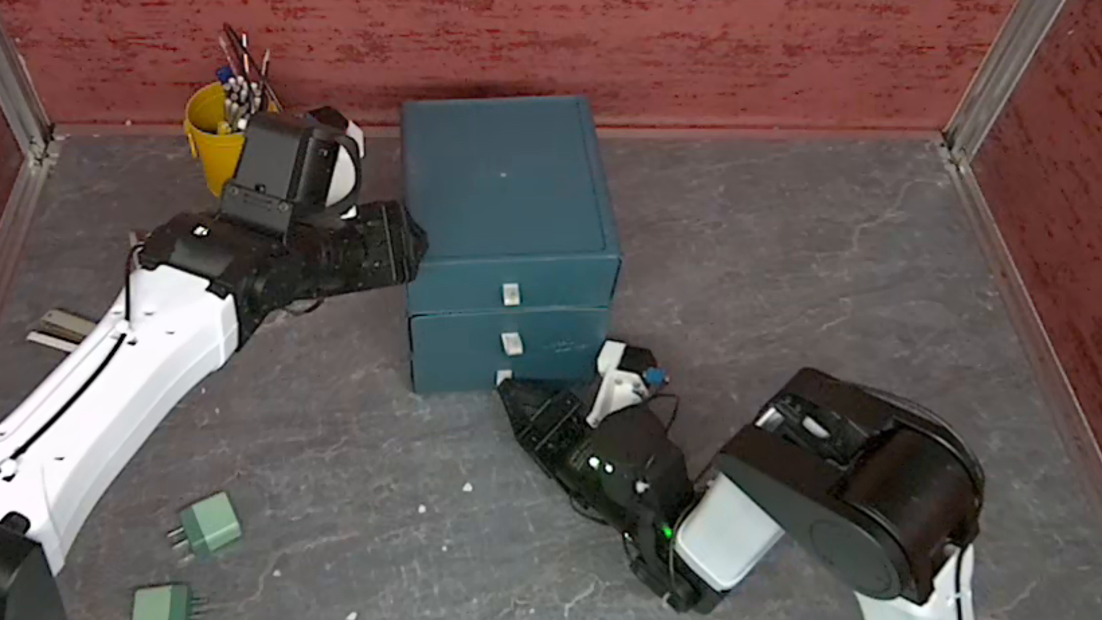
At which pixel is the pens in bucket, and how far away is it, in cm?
(249, 90), 103.0 cm
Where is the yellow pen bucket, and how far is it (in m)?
(203, 109), 1.130 m
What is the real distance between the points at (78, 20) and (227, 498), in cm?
59.1
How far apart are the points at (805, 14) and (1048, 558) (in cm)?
61.9
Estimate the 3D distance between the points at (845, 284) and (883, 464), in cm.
56.8
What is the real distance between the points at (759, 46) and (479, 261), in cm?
54.1
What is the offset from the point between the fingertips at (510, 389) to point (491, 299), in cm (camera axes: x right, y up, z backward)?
-2.3, 9.8, 11.1
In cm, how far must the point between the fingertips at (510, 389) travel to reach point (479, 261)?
19.1
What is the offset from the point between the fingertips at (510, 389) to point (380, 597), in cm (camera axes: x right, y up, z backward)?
-12.0, -16.9, 9.8
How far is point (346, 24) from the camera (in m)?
1.139
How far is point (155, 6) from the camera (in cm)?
112.6
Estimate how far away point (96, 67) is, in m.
1.196
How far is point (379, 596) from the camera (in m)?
0.869
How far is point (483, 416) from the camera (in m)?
0.985
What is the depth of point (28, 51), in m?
1.181
